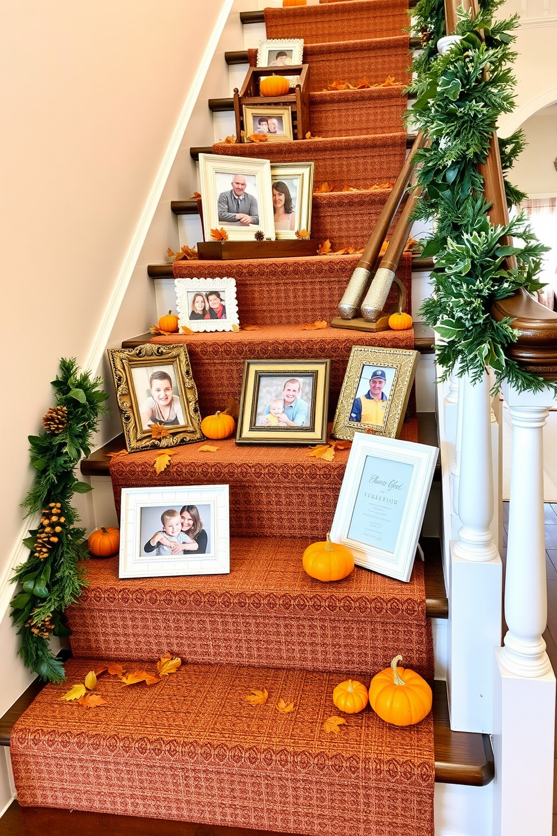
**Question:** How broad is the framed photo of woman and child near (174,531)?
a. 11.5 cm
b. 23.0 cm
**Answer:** b.

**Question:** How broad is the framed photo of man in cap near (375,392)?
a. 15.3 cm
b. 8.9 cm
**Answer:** a.

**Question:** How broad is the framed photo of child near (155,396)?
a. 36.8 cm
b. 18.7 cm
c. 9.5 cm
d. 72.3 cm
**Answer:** b.

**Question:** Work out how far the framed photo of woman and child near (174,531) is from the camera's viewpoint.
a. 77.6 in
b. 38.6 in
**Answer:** a.

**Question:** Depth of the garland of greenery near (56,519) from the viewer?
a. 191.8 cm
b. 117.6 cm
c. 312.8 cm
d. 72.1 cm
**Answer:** a.

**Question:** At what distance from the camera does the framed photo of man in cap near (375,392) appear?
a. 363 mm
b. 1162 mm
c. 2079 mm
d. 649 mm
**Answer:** c.

